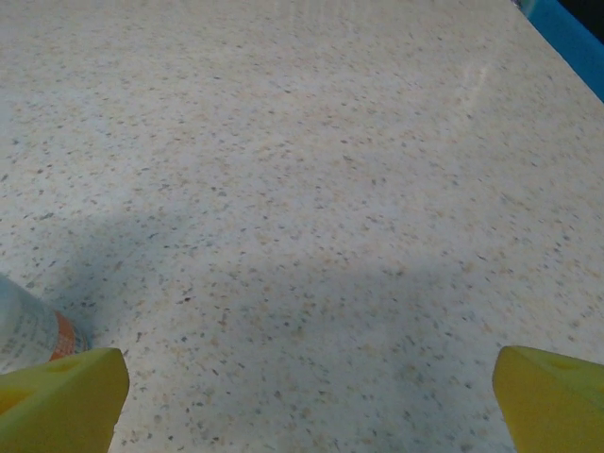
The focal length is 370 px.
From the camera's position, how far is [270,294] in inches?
7.47

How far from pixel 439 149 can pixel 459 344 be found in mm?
135

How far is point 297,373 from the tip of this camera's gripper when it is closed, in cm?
8.2

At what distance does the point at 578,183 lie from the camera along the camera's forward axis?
0.782 feet

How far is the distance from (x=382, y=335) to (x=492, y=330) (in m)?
0.055

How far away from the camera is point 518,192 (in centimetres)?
23.3

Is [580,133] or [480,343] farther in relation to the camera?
[580,133]

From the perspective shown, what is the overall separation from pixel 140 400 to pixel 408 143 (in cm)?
21.8

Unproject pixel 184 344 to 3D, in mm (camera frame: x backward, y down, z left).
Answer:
(-174, 54, 56)

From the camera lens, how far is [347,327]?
0.181 meters

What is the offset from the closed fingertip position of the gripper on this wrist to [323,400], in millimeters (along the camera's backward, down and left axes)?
(-70, 41, -7)

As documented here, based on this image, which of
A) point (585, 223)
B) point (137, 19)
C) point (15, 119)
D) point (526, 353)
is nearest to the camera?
point (526, 353)

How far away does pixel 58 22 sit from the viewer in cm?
33.0

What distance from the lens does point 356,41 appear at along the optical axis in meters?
0.324

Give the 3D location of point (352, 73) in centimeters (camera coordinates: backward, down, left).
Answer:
(-29.8, -12.7, -4.0)

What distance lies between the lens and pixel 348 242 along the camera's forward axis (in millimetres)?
209

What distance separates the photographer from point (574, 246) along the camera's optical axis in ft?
0.692

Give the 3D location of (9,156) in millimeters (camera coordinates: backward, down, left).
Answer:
(-238, -48, 191)

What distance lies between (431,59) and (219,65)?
0.585 ft

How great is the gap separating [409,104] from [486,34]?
13.9 centimetres

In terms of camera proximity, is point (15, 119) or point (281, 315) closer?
point (281, 315)

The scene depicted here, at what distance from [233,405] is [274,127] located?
17.8 cm

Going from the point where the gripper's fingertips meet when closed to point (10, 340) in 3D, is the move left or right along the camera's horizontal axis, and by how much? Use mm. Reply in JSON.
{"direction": "left", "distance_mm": 99}

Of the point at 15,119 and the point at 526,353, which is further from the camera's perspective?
the point at 15,119

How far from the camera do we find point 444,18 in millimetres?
352

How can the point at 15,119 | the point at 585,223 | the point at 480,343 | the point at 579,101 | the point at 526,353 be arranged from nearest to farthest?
1. the point at 526,353
2. the point at 480,343
3. the point at 585,223
4. the point at 15,119
5. the point at 579,101

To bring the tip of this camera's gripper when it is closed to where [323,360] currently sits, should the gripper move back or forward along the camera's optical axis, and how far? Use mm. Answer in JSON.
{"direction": "forward", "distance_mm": 79}
